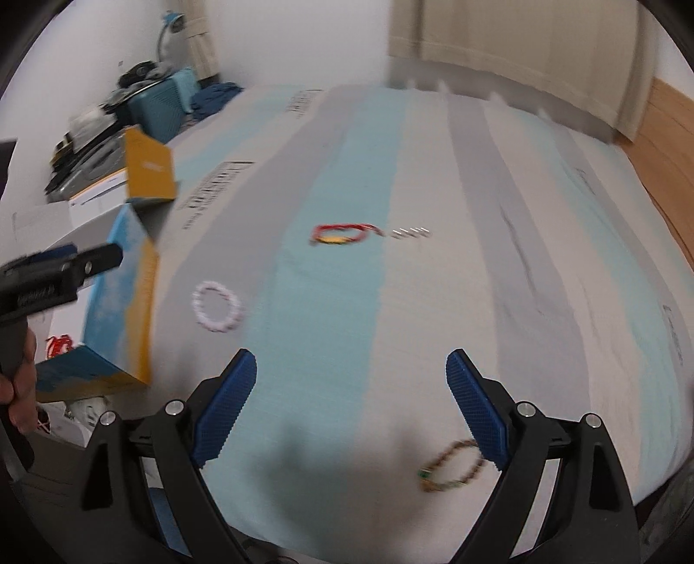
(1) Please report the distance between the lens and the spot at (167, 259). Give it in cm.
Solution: 35.5 centimeters.
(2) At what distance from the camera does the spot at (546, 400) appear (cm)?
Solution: 22.6 centimeters.
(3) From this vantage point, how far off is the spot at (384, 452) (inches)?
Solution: 8.3 inches.
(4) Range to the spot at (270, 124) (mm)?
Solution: 726 millimeters.
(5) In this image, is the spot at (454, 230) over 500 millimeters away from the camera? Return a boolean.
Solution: False
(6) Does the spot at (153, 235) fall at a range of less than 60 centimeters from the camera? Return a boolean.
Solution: True
